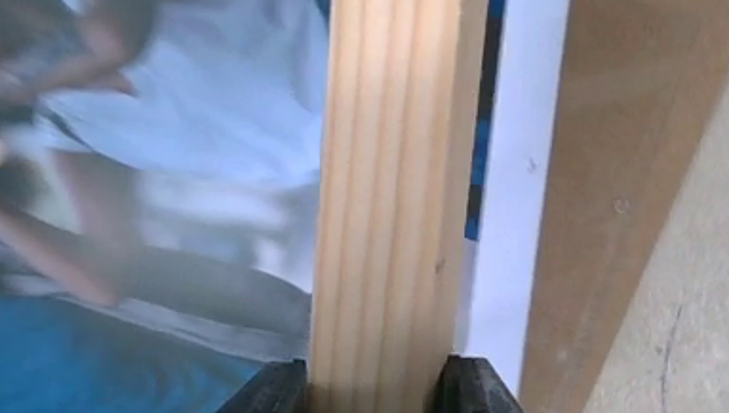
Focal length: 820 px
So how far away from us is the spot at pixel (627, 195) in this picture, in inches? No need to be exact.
9 in

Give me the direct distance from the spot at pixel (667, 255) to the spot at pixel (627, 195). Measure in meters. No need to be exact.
0.02 m

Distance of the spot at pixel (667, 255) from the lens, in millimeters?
224 mm

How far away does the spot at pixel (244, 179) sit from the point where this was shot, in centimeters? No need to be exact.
23 cm

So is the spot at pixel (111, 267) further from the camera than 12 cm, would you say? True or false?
true

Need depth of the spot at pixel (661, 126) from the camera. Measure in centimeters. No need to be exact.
22 cm

